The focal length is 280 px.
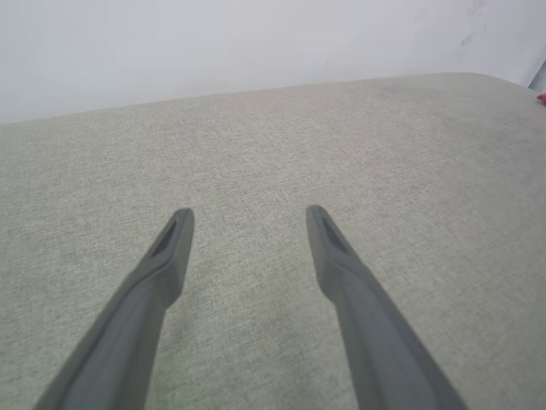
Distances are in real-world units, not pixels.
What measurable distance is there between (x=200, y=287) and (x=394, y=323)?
11.1cm

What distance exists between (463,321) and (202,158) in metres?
0.206

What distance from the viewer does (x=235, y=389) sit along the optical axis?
0.122 metres

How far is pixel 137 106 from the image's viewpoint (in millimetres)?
321

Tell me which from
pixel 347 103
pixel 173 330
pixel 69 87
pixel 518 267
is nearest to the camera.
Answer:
pixel 173 330

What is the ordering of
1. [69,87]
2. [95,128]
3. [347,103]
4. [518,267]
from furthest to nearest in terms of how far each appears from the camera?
[69,87] > [347,103] > [95,128] > [518,267]

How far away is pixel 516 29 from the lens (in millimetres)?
804

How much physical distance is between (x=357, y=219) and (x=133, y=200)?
154mm

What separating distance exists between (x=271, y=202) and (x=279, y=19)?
431mm

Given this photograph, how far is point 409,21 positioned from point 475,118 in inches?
16.09

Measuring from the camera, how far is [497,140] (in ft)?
0.986

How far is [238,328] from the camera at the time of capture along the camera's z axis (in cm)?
13.9

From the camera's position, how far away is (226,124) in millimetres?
286

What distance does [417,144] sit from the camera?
0.278 metres

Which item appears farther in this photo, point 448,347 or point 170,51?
point 170,51

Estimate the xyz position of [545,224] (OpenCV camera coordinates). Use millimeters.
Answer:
(208, 15, 214)

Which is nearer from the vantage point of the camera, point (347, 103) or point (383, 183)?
point (383, 183)

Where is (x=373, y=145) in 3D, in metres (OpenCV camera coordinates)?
(0.096, -0.058, 0.271)

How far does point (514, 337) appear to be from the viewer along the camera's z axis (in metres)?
0.153

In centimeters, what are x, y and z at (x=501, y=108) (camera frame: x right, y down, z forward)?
(31.3, -13.2, 37.9)

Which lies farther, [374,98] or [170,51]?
[170,51]

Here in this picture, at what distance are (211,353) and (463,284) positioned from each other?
148mm

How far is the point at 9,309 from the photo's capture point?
5.19 inches
